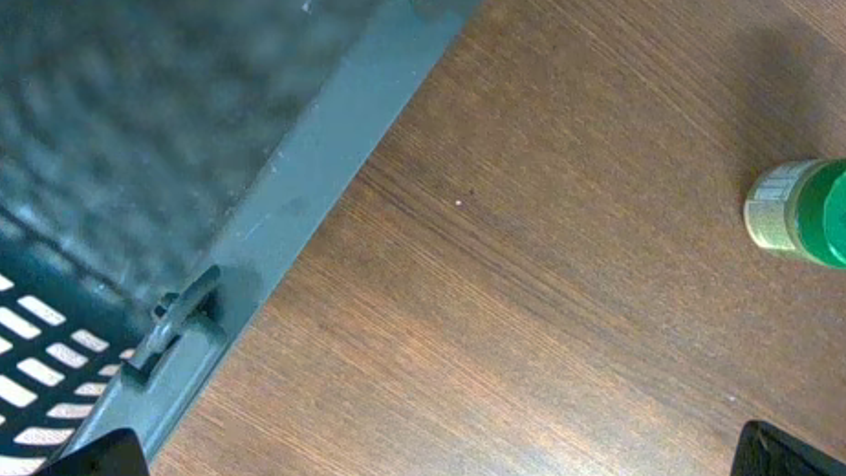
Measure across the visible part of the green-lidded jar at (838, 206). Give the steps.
Actual size ≈ 6.3 cm
Endpoints: (838, 160), (838, 268)
Apparent size = 268 - 160 = 108 px
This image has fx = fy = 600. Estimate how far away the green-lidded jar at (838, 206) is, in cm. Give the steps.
Depth = focal length · actual size / apparent size = 600 · 6.3 / 108 = 35.0 cm
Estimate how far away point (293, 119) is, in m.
0.362
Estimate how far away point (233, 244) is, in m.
0.230
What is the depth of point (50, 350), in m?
0.318
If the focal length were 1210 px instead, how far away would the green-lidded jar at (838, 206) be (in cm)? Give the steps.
Depth = focal length · actual size / apparent size = 1210 · 6.3 / 108 = 70.6 cm
